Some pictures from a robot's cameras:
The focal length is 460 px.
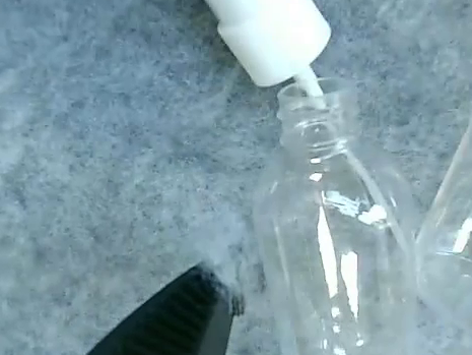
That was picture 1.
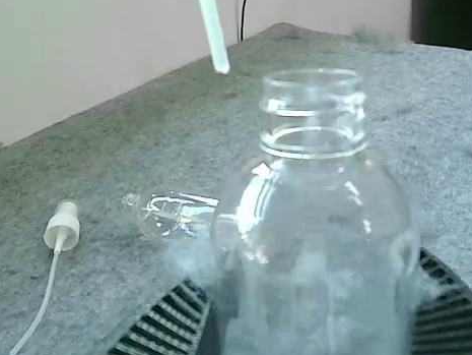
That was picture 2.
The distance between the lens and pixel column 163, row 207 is 36.1 cm.
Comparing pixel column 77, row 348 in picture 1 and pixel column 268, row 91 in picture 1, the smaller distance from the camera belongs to pixel column 268, row 91 in picture 1.
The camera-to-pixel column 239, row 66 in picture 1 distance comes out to 10.8 cm.
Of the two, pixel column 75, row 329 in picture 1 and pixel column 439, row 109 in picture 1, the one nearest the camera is pixel column 439, row 109 in picture 1.
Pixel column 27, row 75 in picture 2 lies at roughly 47.7 cm from the camera.
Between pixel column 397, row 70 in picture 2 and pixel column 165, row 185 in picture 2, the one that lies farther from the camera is pixel column 397, row 70 in picture 2.
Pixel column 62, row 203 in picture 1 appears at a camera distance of 13.0 cm.
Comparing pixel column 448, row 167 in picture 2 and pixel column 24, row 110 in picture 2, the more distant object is pixel column 24, row 110 in picture 2.
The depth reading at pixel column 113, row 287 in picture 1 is 14.0 cm.
